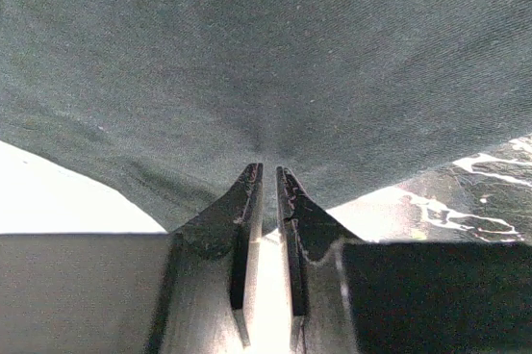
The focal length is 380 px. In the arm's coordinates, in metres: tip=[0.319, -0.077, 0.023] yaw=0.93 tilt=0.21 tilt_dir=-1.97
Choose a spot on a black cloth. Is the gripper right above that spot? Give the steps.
Black cloth: at (162, 41)
Spot straight below the gripper: (275, 150)
Gap right in the picture ≈ -0.036 m
Gap up in the picture ≈ 0.054 m
Picture right, in the arm's axes = (cos(yaw), sin(yaw)) = (cos(0.93), sin(0.93)) = (0.598, 0.802)
Picture up, in the arm's axes = (-sin(yaw), cos(yaw)) = (-0.802, 0.598)
Move = gap right × picture right + gap up × picture up = -0.036 × (0.598, 0.802) + 0.054 × (-0.802, 0.598) = (-0.065, 0.003) m
New position = tip + move = (0.319, -0.077) + (-0.065, 0.003) = (0.254, -0.074) m
Distance to move = √((-0.065)² + 0.003²) = 0.065 m
Lined up (within 0.02 m)? 0.065 ≥ 0.02, so no
